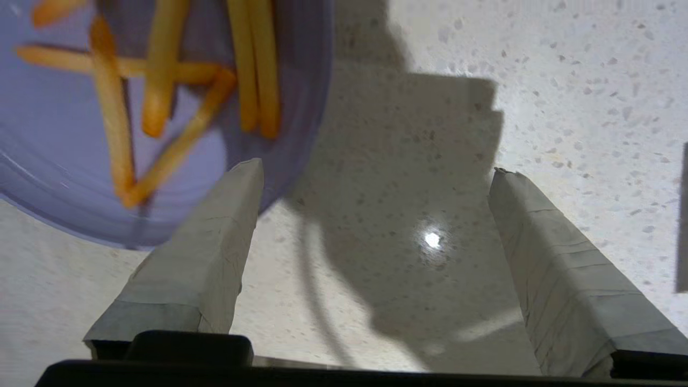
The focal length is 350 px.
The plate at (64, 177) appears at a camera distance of 17.7 cm.
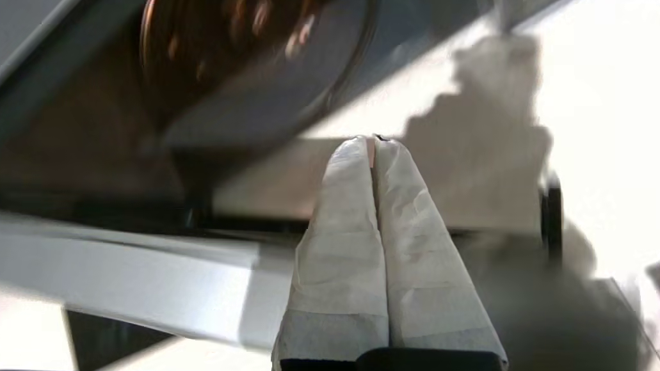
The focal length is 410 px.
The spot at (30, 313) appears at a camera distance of 62.8 cm.
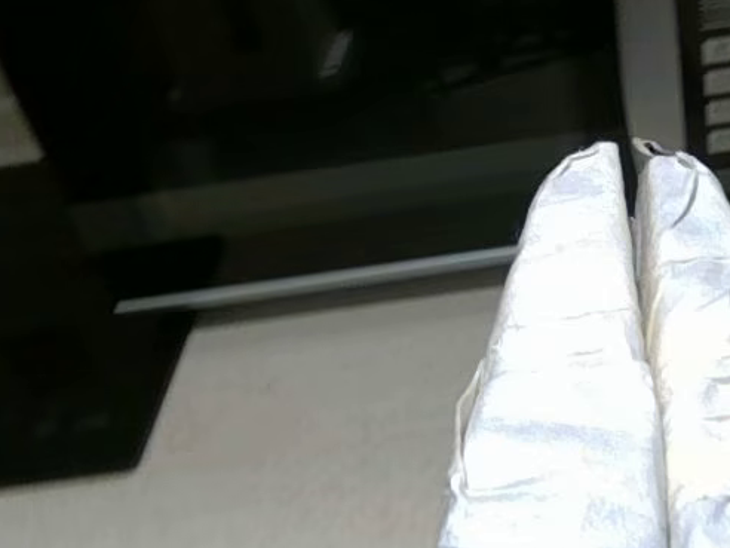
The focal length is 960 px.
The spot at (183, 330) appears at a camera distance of 67.4 cm.
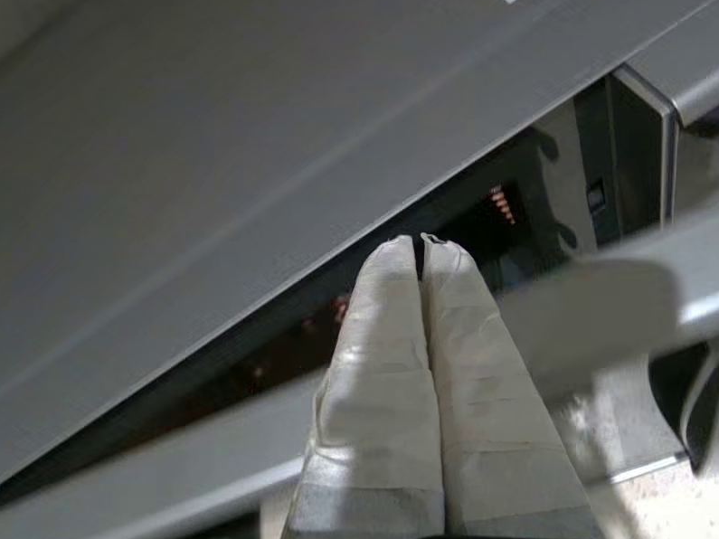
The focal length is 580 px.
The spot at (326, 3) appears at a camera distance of 28.0 cm.
